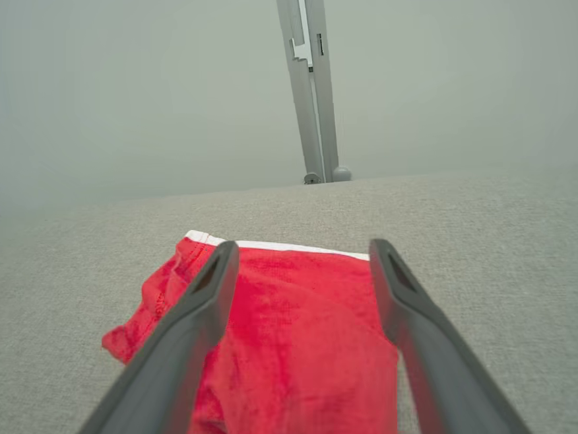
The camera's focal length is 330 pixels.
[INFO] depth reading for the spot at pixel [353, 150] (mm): 692
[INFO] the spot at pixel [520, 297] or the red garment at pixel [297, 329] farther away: spot at pixel [520, 297]
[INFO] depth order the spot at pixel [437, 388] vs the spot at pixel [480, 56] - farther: spot at pixel [480, 56]
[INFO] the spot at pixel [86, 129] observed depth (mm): 748
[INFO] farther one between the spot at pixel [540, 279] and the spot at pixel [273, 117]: spot at pixel [273, 117]
